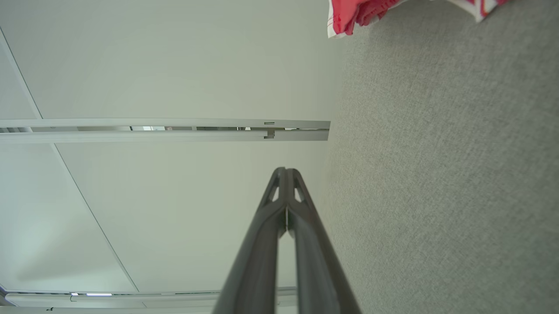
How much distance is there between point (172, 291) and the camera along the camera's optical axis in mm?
1063

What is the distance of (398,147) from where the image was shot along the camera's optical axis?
198 millimetres

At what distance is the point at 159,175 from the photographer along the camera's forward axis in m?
0.716

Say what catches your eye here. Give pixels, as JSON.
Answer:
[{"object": "garment", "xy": [363, 11]}]

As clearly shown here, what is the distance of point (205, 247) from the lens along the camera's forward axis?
0.911 meters

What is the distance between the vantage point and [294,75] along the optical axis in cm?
62.1

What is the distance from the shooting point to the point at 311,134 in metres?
0.724

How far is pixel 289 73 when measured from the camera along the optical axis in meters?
0.618

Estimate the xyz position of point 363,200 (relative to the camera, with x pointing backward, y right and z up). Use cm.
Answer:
(-26.5, 10.2, -5.3)

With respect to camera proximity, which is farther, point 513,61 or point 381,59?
point 381,59

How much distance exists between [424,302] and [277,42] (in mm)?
597

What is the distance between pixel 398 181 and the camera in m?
0.200

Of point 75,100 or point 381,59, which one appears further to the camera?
point 75,100

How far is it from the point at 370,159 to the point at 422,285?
129 mm

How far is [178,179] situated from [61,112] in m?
0.374

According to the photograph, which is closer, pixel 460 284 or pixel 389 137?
pixel 460 284

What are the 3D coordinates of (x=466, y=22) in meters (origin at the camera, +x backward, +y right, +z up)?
(-0.129, 0.116, 0.085)

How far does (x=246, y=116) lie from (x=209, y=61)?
18.5 centimetres
